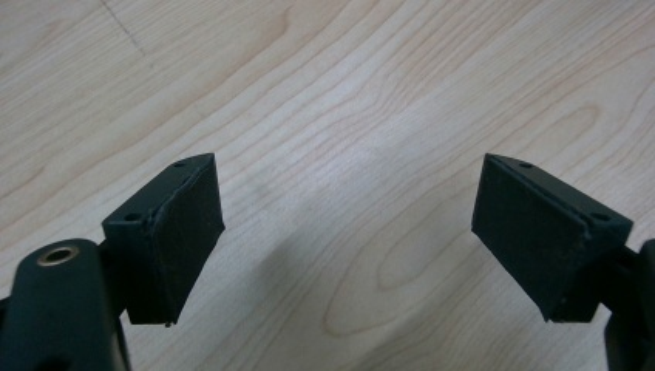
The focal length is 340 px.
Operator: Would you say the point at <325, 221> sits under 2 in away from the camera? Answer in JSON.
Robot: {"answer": false}
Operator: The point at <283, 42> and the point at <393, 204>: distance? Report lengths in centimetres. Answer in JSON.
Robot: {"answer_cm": 9.6}
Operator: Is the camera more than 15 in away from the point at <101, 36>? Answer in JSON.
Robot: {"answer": false}
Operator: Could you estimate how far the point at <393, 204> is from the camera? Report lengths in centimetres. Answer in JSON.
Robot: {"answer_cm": 12.0}
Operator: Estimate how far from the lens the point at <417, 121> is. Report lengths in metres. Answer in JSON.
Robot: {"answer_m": 0.132}
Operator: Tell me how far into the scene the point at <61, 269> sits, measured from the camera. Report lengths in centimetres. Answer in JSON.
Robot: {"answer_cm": 6.2}
